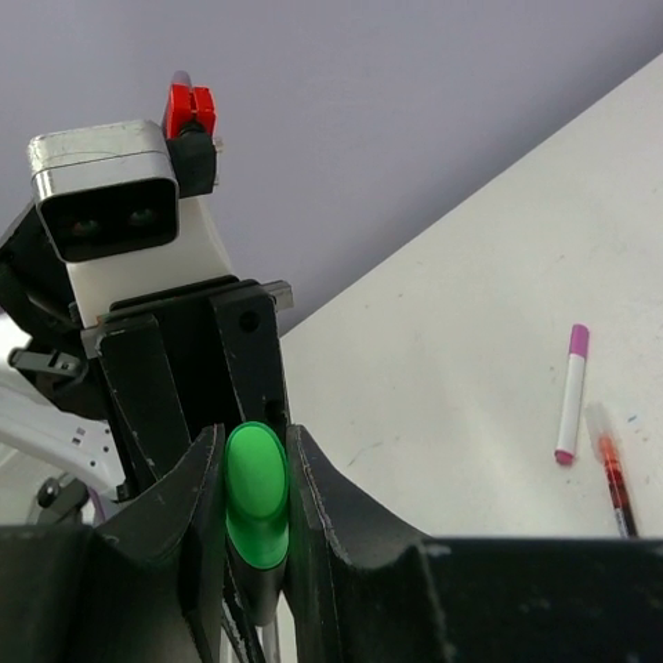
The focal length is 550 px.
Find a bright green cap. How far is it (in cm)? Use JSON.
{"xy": [256, 463], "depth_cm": 12.5}
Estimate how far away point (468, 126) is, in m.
0.643
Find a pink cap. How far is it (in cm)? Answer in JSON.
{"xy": [578, 332], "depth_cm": 45.1}
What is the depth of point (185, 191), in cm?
17.7
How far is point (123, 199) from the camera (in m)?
0.164
